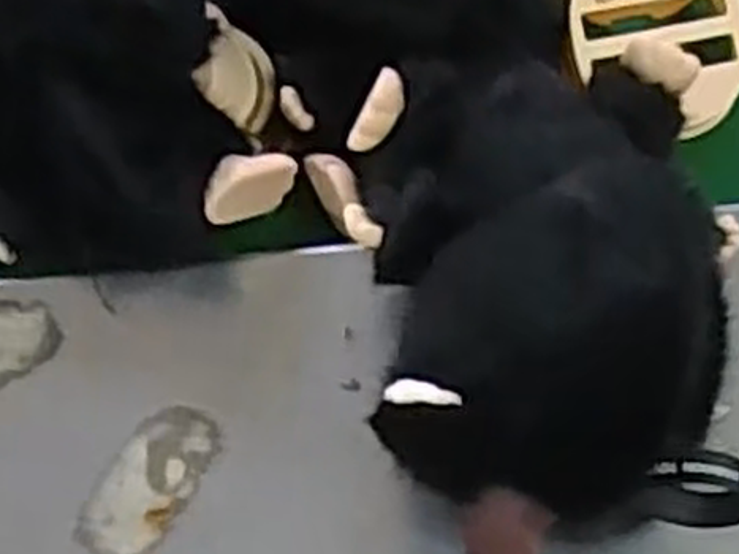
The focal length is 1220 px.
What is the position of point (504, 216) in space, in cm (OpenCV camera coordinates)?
(3.0, -1.3, 27.1)

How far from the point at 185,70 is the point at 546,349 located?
13.6 cm

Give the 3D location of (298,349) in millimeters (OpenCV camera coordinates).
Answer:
(-18, 19, 320)

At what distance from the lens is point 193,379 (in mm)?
318

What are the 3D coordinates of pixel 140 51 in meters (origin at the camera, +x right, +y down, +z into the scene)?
(-0.056, -0.055, 0.319)

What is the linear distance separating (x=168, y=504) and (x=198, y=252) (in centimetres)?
6.7

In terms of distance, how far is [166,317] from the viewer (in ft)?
1.079

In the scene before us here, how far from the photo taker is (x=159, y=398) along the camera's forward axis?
1.036 feet

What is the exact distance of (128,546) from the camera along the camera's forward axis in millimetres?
301

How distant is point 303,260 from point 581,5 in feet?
0.369

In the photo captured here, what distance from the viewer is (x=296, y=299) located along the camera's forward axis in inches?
12.95

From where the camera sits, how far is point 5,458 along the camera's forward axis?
1.024 ft

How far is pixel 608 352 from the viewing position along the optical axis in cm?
24.0

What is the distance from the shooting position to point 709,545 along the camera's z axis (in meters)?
0.286

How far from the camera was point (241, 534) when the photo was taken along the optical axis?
301 mm
